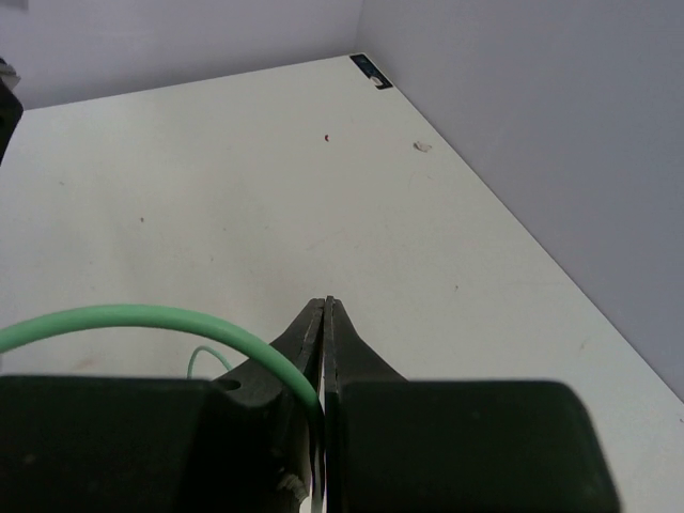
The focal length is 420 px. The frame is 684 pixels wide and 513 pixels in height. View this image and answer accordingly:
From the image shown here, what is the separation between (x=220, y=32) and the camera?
671 mm

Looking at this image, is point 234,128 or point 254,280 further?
point 234,128

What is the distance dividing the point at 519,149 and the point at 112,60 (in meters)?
0.616

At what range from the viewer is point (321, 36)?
775mm

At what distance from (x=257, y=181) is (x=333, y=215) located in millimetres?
120

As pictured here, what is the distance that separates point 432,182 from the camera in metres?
0.649

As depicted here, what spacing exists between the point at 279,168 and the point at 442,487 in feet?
1.998

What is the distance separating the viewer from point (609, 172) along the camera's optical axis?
500 mm

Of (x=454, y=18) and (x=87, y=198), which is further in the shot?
(x=454, y=18)

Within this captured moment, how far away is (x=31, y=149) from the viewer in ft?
1.816

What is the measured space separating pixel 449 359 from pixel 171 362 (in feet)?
1.010

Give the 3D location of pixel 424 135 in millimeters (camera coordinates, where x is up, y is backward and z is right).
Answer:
(217, -709, 140)

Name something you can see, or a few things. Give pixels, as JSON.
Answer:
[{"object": "cord", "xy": [161, 319]}]

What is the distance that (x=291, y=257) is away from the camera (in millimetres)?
529

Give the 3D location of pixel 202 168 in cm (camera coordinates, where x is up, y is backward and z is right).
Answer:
(13.3, -58.5, -19.6)

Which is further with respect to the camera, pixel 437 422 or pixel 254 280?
pixel 254 280

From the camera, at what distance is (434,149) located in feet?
2.278

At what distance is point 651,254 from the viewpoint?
0.489 meters
